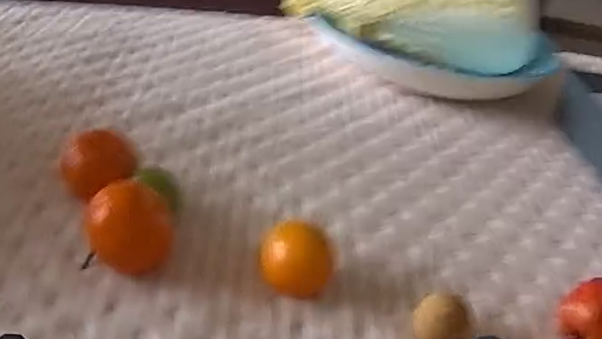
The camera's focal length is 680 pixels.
Which way across the photo must the orange fruit near (128,219) be dragged so that it reaches the red fruit near (595,310)? Pick right or left.
a) left
b) right
Answer: b
Considering only the image's vertical axis, to reach the orange fruit near (128,219), which way does the red fruit near (595,310) need to move?
a) down
b) up
Answer: b
Quick one: the orange fruit near (128,219) narrower than 2 centimeters?
a) Yes
b) No
Answer: b
